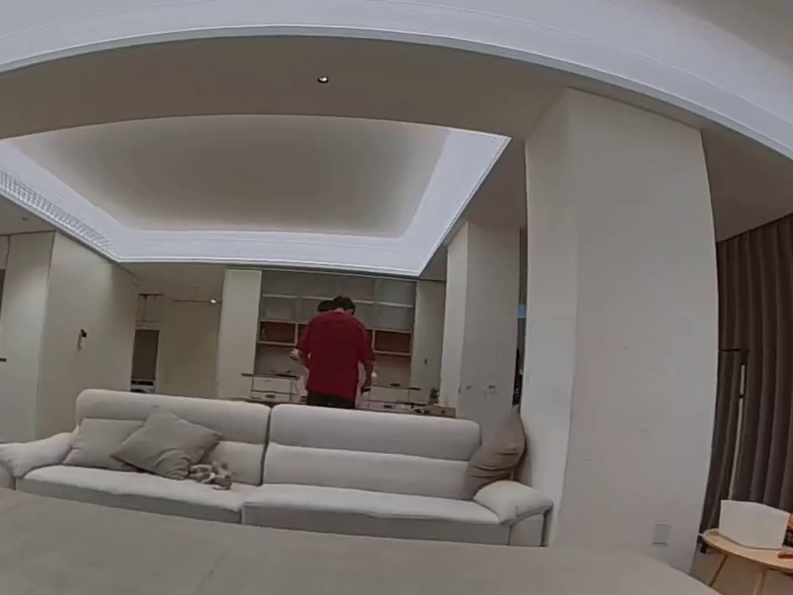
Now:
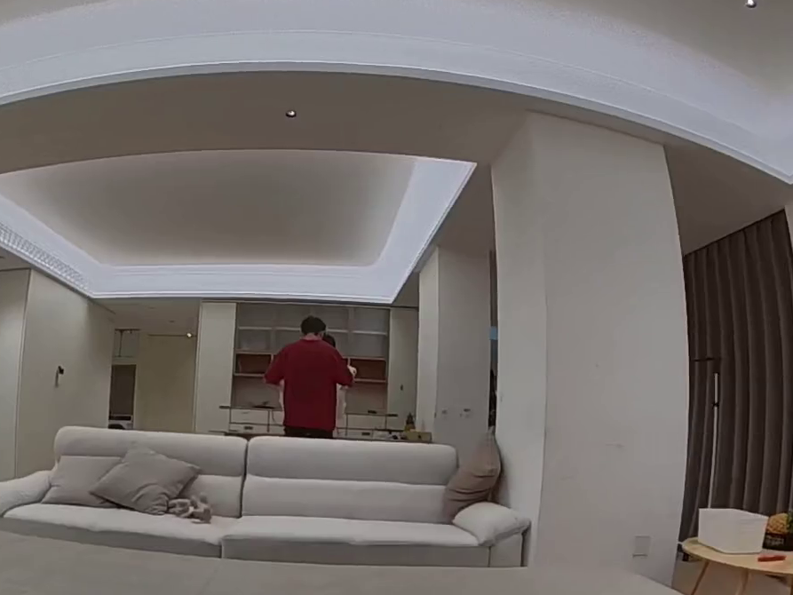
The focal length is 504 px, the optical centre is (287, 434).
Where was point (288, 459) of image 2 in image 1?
[310, 428]
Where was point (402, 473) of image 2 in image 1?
[425, 447]
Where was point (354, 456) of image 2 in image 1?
[377, 428]
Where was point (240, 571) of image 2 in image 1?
[261, 538]
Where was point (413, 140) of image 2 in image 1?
[445, 112]
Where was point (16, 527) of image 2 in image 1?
[36, 488]
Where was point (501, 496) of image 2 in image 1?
[523, 475]
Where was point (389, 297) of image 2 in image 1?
[416, 269]
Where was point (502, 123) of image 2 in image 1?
[537, 98]
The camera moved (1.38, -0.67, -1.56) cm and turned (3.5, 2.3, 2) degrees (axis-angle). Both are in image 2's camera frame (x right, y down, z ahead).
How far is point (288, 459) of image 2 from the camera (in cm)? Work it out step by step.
Match in image 1: (310, 428)
Lens distortion: small
Corrected for the turn = (310, 428) rotated by (-3.5, -2.3, -2) degrees = (290, 458)
Shift in x = 290 - 288 = 2 px, too small to triangulate
Estimated depth ≈ 271.7 cm
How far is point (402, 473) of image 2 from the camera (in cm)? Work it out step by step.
Match in image 1: (425, 447)
Lens distortion: small
Corrected for the turn = (425, 447) rotated by (-3.5, -2.3, -2) degrees = (405, 473)
Shift in x = 405 - 402 = 3 px, too small to triangulate
Estimated depth ≈ 265.0 cm
